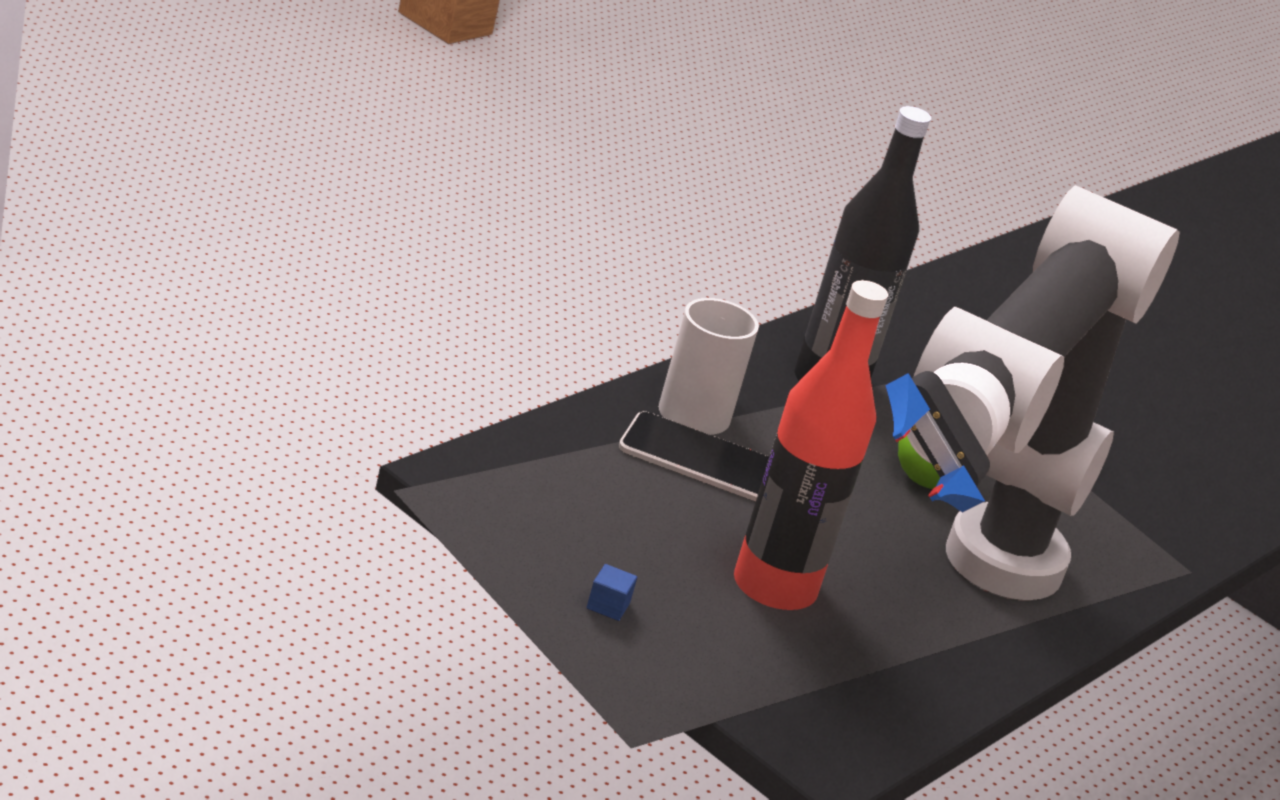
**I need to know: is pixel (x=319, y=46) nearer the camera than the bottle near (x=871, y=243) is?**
Nope.

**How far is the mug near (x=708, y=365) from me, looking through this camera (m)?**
2.28 metres.

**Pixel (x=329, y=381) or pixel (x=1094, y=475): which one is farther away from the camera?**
Pixel (x=329, y=381).

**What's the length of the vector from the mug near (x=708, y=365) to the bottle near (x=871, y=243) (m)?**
0.21 metres.

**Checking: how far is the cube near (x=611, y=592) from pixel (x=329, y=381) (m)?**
1.43 metres.

